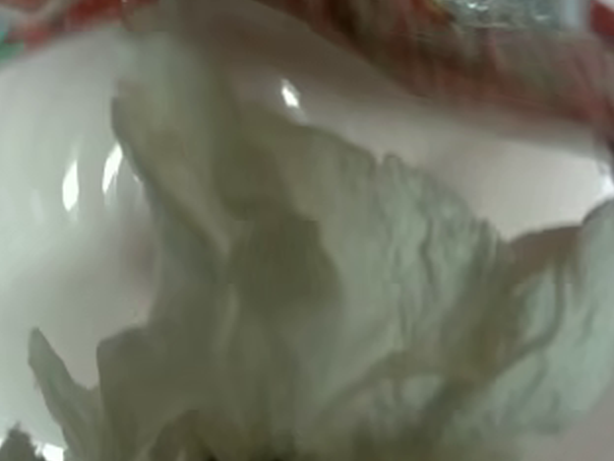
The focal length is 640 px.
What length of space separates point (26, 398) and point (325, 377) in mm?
63

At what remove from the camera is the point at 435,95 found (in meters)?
0.12

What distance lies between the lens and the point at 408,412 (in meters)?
0.11

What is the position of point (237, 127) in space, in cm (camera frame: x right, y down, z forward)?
(-1.3, -1.9, 12.0)

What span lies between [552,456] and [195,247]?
0.09m

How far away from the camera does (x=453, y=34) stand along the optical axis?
0.394 feet

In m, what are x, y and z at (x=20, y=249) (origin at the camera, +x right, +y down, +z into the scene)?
(-0.056, 0.004, 0.119)

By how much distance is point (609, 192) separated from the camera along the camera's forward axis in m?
0.14

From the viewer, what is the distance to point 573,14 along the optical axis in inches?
4.87

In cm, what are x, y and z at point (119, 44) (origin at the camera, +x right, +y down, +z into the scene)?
(-3.4, -3.4, 11.4)

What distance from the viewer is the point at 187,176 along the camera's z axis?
121 millimetres

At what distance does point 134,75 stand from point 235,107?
1.9 cm

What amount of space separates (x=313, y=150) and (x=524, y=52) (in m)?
0.04

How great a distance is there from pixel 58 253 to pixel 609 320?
4.33 inches

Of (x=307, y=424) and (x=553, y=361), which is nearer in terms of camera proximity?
(x=307, y=424)

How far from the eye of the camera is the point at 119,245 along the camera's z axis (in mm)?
122

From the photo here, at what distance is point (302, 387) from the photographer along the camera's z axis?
10.8 centimetres

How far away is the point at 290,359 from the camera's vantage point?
0.11 metres

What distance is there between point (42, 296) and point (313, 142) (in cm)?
6.1
